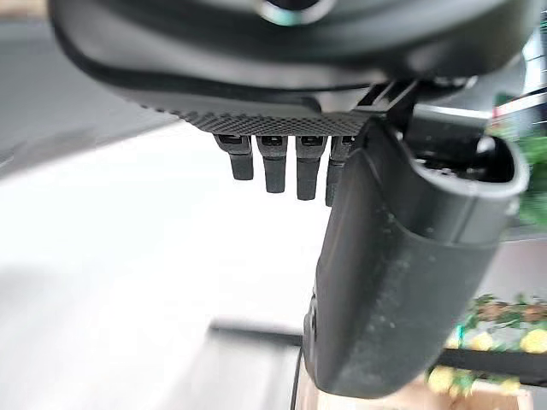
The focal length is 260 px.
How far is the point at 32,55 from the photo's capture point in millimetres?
197

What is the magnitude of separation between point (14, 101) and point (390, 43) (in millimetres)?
308

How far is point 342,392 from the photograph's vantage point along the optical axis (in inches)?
3.27

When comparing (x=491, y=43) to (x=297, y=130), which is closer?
(x=491, y=43)

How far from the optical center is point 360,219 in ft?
0.197

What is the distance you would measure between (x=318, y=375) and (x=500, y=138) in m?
0.085

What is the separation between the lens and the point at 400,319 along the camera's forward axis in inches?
2.48

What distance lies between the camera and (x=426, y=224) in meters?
0.049

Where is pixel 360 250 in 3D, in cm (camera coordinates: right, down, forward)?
(1.7, 0.9, 6.1)

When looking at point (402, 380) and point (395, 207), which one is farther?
point (402, 380)

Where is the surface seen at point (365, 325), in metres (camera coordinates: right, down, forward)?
(0.020, 0.028, 0.065)

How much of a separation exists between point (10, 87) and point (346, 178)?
0.286 meters

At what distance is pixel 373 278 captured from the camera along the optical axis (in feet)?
0.193

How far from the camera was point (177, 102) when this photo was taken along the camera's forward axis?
6.0 cm

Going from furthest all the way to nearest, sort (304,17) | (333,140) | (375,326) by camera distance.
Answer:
1. (333,140)
2. (375,326)
3. (304,17)

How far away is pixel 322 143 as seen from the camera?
12.0cm

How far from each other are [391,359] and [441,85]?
0.067 m

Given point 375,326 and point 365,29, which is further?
point 375,326

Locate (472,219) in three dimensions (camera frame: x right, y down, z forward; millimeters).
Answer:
(33, 1, 47)

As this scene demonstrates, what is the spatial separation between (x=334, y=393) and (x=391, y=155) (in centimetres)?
7.8

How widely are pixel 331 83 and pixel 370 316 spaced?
0.053 m

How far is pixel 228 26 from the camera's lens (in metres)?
0.040

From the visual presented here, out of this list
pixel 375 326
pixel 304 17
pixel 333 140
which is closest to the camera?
pixel 304 17
